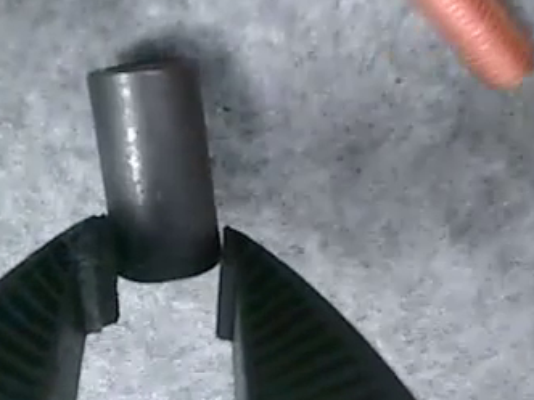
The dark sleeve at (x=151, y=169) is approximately 1.7cm in width.
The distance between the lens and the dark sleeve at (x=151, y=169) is 10.9cm.
